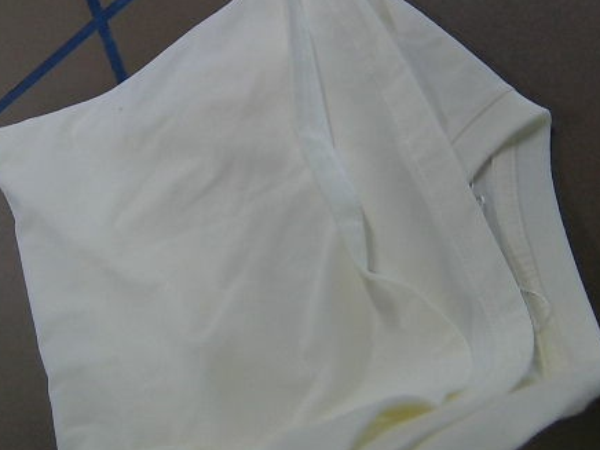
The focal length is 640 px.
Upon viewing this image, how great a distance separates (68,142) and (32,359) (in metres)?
0.16

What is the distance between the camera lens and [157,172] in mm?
417

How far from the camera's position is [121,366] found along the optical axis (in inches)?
15.84

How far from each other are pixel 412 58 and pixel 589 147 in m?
0.10

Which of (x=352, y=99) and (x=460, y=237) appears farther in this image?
(x=352, y=99)

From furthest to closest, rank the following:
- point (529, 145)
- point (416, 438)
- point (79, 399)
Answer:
point (79, 399) > point (529, 145) > point (416, 438)

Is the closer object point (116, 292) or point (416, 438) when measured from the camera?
point (416, 438)

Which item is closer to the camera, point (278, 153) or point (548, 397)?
point (548, 397)

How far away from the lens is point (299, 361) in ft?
1.16

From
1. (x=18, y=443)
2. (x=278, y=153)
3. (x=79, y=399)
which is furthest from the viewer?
(x=18, y=443)

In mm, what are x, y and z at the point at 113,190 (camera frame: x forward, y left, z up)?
(431, 128, 24)

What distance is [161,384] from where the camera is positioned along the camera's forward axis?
1.270ft

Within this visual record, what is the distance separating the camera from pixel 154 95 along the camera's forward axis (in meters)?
0.42

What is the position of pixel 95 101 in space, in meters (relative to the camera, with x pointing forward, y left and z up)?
(0.449, 0.147, 0.089)

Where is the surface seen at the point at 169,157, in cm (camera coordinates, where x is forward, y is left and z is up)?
(41.3, 8.5, 4.4)

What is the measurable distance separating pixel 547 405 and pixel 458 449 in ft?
0.15

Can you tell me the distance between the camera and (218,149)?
39.8cm

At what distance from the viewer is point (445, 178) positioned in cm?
32.8

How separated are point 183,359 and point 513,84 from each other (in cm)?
24.1

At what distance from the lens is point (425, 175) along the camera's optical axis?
0.33 metres

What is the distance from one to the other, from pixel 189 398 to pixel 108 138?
0.612ft

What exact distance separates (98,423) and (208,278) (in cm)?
12.0

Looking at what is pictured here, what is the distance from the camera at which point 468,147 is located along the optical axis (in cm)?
32.8
